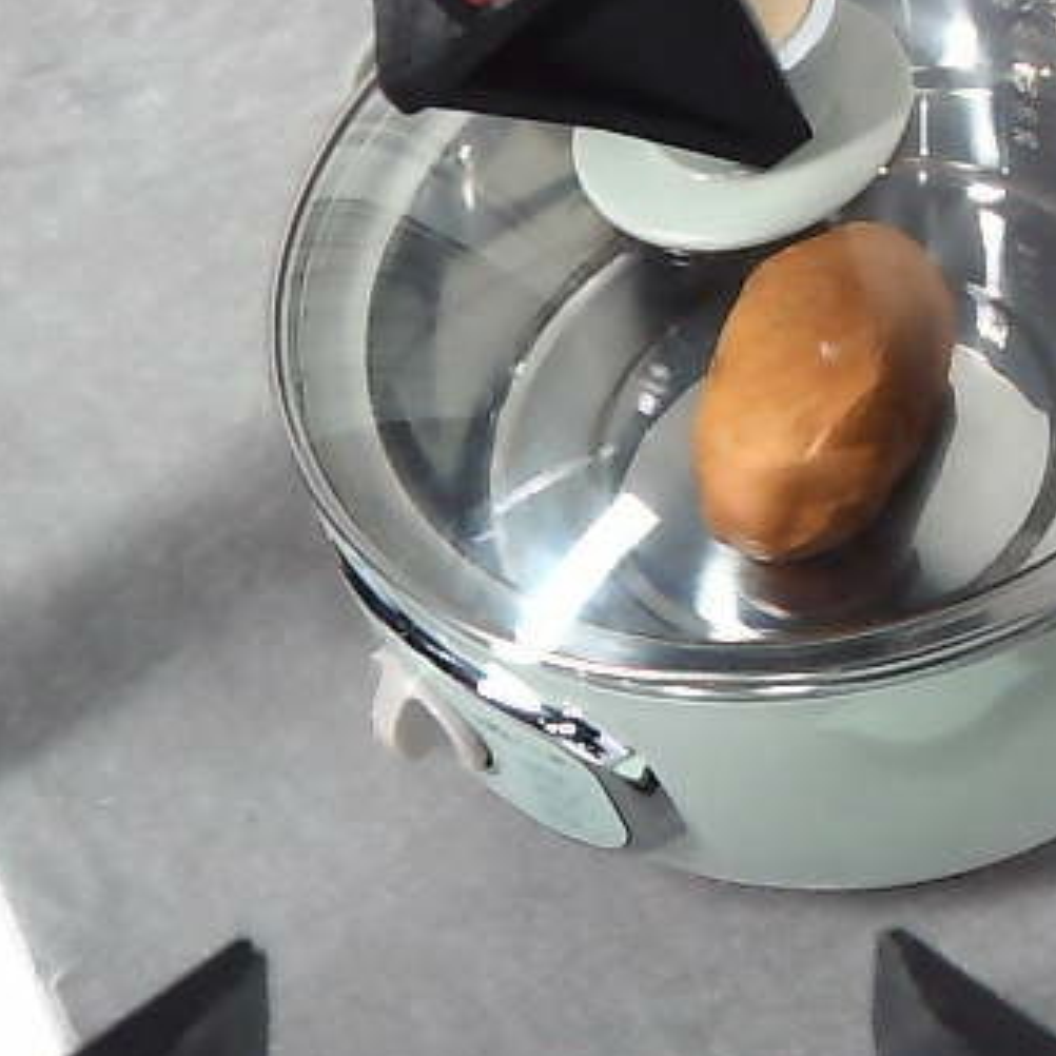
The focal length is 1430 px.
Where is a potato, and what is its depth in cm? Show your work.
Location: (829, 384)
Opposite edges: (771, 560), (882, 227)
Size in pixels = sqrt((882 - 771)^2 + (560 - 227)^2) = 351 px
True size: about 8.9 cm
Distance = focal length * true size / size in pixels = 1430 * 8.9 / 351 = 36.3 cm
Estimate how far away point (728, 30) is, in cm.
26.2
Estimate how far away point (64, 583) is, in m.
0.513
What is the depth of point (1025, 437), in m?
0.386
